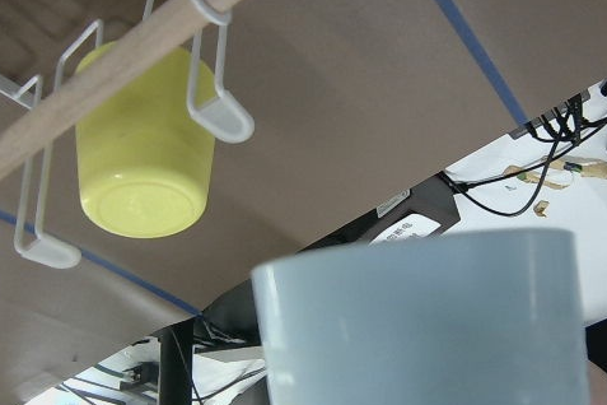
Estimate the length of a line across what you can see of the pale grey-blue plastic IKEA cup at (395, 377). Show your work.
True size: about 6.0 cm
Edges: (270, 386), (586, 364)
Apparent size = sqrt((586 - 270)^2 + (386 - 364)^2) = 317 px
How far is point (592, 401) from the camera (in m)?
0.965
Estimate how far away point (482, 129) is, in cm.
50.9
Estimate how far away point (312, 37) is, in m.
0.413
